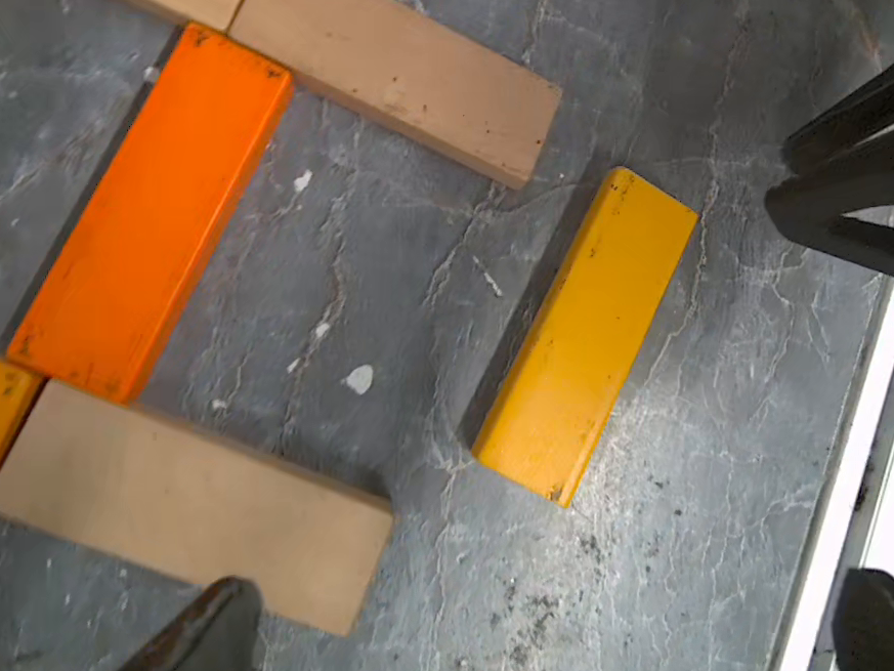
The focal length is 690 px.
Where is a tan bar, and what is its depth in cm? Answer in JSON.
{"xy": [189, 501], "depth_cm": 16.7}
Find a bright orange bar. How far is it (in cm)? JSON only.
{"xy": [151, 213], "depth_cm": 17.3}
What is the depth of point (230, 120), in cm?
18.0
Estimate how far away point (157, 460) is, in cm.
16.6
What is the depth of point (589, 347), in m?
0.197
